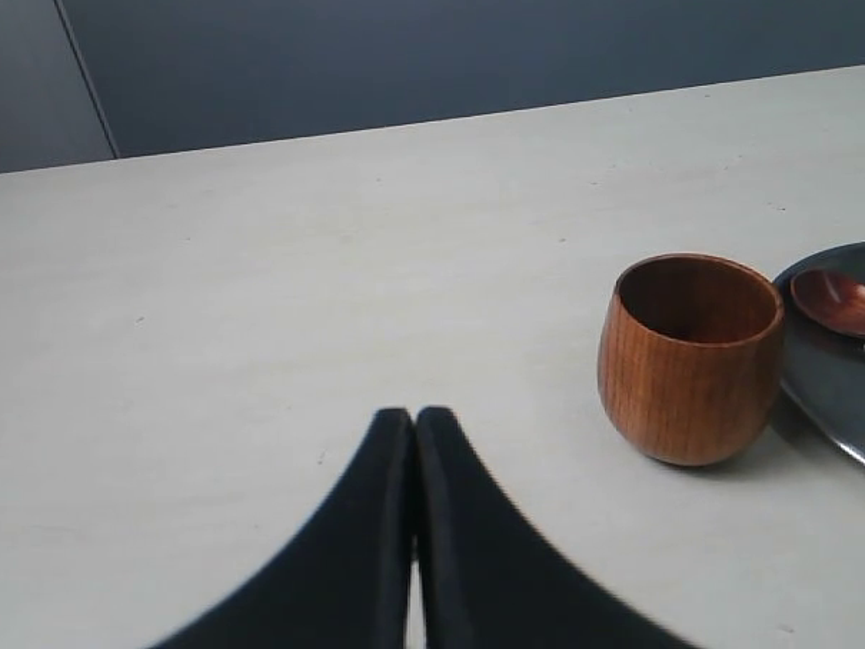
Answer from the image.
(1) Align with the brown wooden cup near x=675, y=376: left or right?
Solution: Right
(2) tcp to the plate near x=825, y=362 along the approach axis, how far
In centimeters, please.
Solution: 22.4 cm
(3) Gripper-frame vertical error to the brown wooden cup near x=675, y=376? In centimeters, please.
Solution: 6.9 cm down
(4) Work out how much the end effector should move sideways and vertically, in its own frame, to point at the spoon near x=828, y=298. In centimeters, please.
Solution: 23.5 cm right, 8.0 cm down
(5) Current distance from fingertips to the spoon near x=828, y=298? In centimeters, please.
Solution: 36.4 cm
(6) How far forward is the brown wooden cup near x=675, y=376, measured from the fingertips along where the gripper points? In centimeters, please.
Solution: 15.6 cm
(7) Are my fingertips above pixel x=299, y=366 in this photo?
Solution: No
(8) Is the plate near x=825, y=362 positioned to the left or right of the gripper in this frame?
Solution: Right
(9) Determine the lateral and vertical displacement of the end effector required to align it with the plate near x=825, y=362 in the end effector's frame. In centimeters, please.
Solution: 21.3 cm right, 9.8 cm down
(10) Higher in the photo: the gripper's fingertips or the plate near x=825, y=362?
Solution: The plate near x=825, y=362
